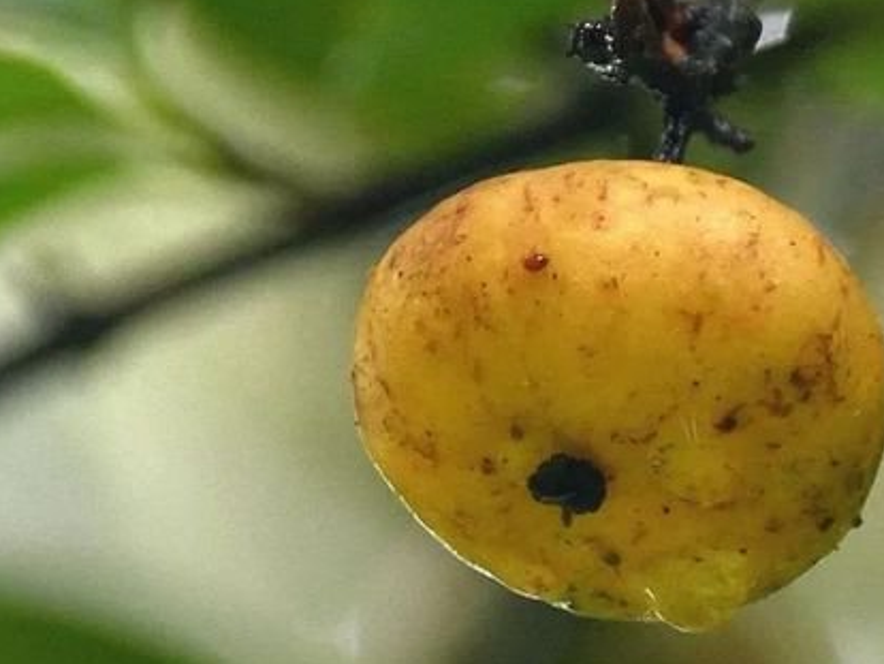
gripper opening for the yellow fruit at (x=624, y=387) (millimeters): 38
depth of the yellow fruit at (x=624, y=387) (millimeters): 250
